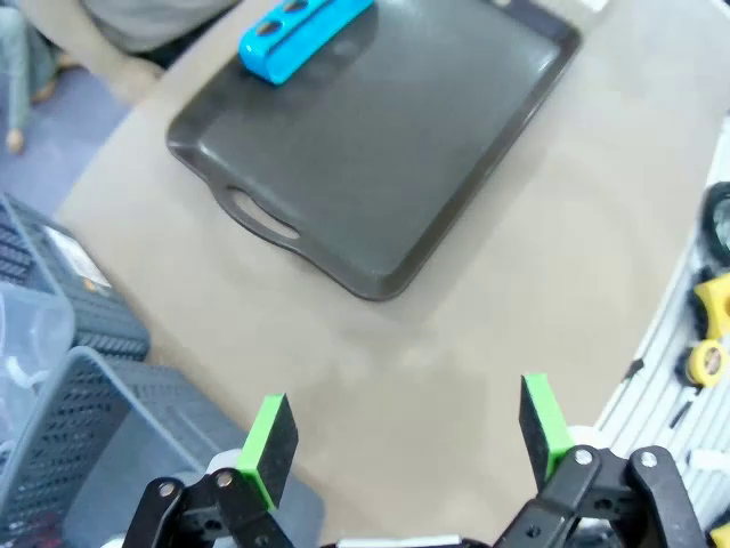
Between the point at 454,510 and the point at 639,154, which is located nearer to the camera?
the point at 454,510

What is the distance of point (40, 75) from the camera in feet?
4.78

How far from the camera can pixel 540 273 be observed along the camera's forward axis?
353mm

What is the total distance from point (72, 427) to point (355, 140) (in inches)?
14.36

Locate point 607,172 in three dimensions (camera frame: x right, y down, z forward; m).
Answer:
(0.244, -0.110, 0.365)

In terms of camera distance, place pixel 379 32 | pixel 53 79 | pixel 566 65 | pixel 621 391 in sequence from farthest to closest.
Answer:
pixel 53 79, pixel 621 391, pixel 379 32, pixel 566 65

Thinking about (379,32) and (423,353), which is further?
(379,32)

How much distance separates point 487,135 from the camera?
1.221ft

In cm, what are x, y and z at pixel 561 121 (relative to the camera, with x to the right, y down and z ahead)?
(20.1, -16.5, 37.6)

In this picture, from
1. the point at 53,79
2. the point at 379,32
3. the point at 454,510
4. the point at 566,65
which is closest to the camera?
the point at 454,510

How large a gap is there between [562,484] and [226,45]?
514mm

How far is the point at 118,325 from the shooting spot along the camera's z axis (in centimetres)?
30.8

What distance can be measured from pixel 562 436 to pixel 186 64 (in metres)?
0.51

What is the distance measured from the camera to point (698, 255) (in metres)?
0.47

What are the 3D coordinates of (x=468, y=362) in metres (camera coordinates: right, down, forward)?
(0.086, 0.070, 0.344)

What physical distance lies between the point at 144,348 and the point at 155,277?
0.07m

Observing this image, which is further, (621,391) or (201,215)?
(621,391)

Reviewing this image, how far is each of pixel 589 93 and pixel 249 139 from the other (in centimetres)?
36.9

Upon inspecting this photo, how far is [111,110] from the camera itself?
150.9 centimetres

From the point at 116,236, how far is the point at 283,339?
0.22 meters

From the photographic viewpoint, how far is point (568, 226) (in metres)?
0.36

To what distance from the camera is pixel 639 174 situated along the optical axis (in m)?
0.36

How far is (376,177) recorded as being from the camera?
371 millimetres
